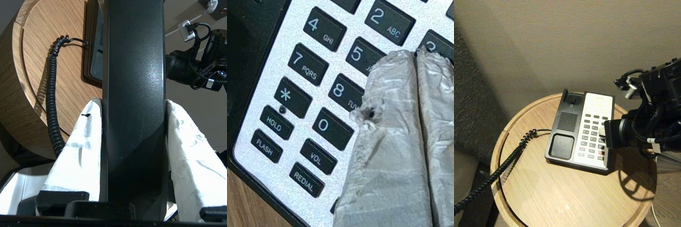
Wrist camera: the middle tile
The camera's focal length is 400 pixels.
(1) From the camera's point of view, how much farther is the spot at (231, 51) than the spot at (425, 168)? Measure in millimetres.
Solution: The gap is 94mm.
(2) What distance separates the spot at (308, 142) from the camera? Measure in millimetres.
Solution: Close to 154mm.
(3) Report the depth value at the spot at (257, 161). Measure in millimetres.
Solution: Maybe 173mm.
